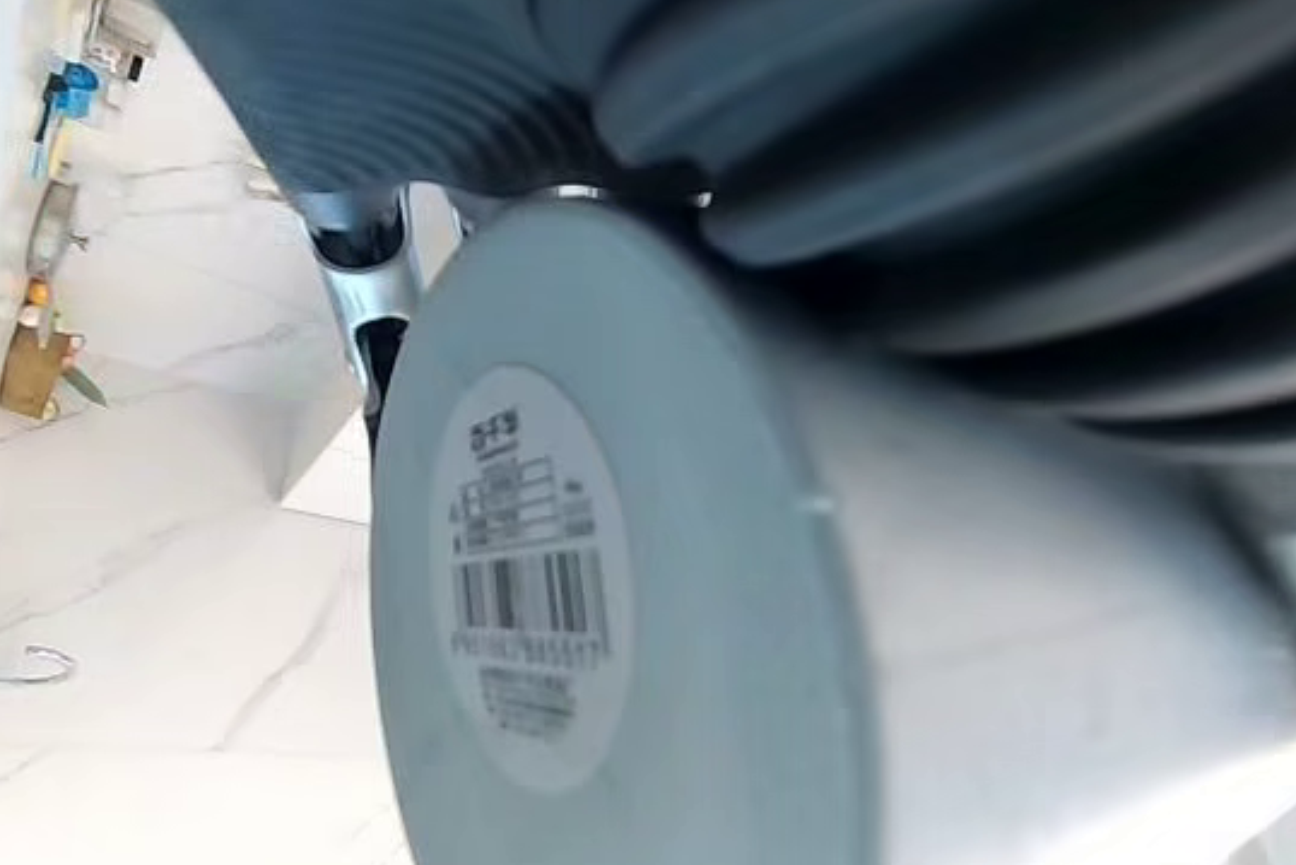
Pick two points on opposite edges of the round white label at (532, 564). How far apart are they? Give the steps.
Actual size ~ 4.6 cm
Opposite edges: (532, 369), (532, 786)
Apparent size = 786 - 369 = 417 px
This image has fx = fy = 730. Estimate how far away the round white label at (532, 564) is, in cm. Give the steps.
Depth = focal length * actual size / apparent size = 730 * 4.6 / 417 = 8.1 cm
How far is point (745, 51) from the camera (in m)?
0.05
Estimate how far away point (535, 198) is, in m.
0.08
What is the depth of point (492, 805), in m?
0.09
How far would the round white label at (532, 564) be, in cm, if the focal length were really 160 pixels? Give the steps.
Depth = focal length * actual size / apparent size = 160 * 4.6 / 417 = 1.8 cm
